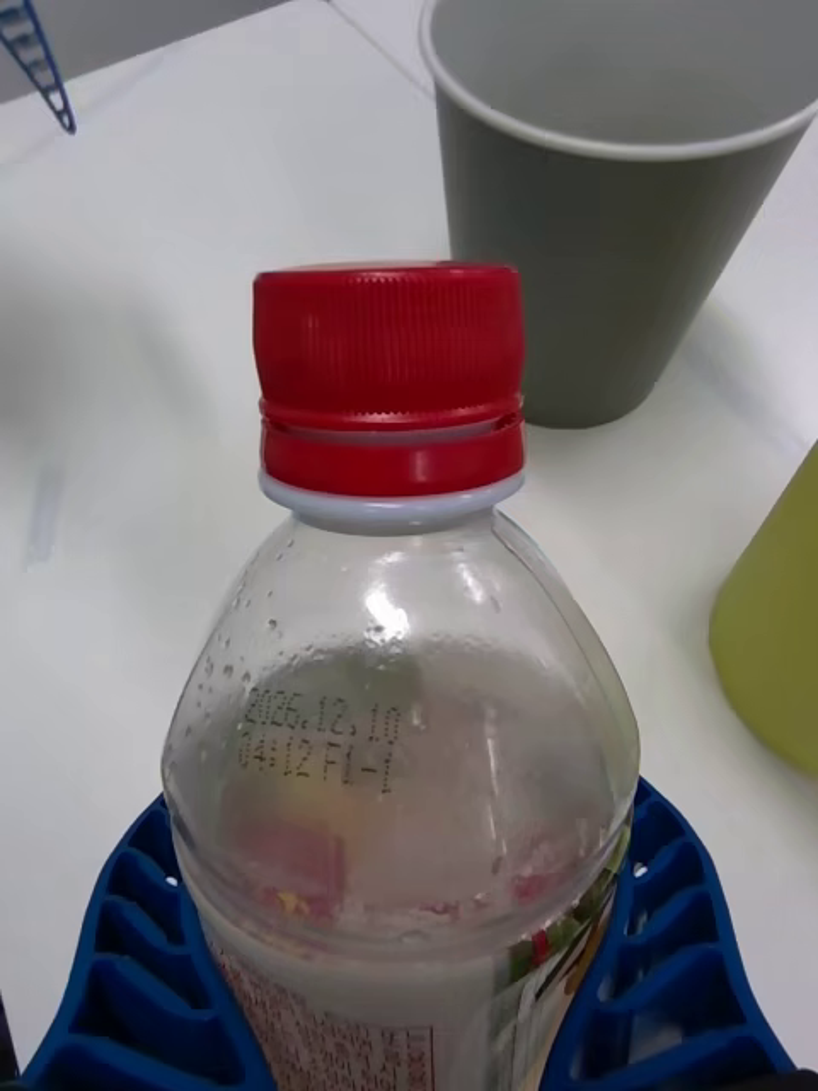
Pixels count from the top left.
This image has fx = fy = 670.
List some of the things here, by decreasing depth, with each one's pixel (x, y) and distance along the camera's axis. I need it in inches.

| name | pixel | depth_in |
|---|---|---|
| yellow-green cup | [764, 617] | 13.3 |
| gray cup | [617, 154] | 10.9 |

